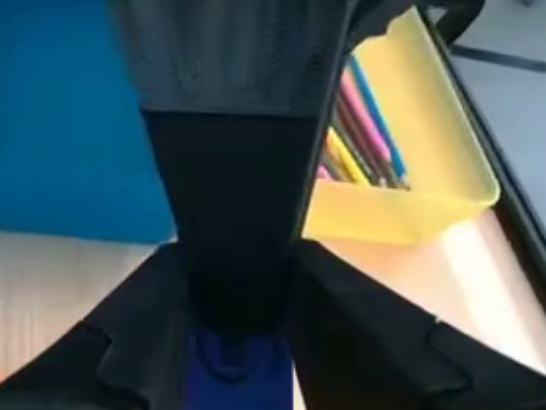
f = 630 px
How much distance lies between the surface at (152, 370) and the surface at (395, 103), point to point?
50.0 centimetres.
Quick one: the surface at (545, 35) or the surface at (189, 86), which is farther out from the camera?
The surface at (545, 35).
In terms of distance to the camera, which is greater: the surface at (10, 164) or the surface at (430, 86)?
The surface at (430, 86).
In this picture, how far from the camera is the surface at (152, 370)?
6.4 centimetres.
